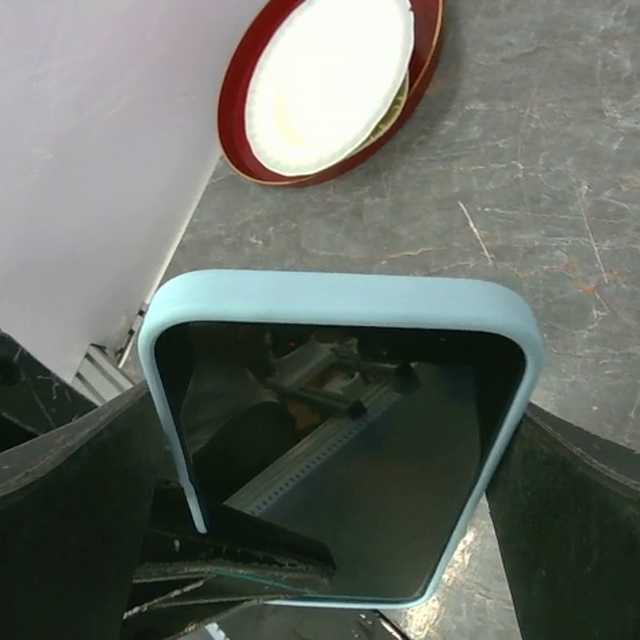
Input: Give me the fingertip distance to the phone. Measure in cm.
Output: approx 3cm
